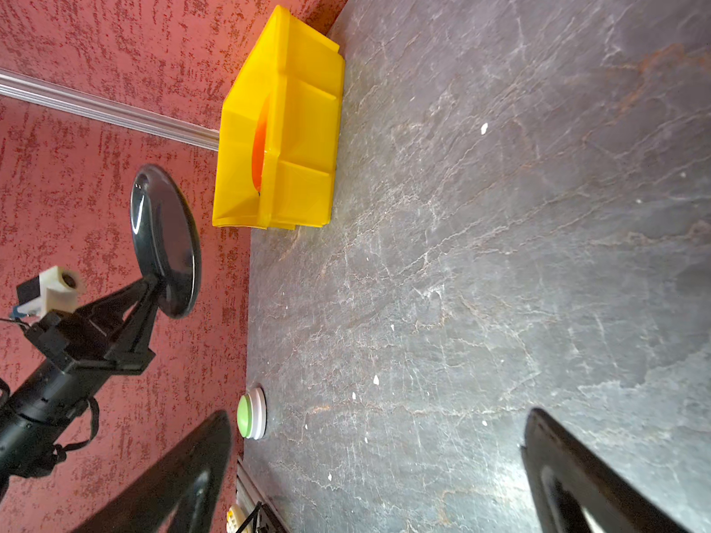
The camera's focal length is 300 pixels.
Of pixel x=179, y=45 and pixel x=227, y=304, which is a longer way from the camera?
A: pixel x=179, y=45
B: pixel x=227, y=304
B
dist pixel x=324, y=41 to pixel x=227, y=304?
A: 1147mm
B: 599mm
B
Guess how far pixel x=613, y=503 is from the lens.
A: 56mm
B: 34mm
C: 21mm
A
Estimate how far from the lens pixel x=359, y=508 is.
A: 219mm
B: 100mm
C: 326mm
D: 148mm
C
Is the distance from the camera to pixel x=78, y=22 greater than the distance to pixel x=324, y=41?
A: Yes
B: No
A
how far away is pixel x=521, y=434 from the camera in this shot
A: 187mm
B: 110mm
A
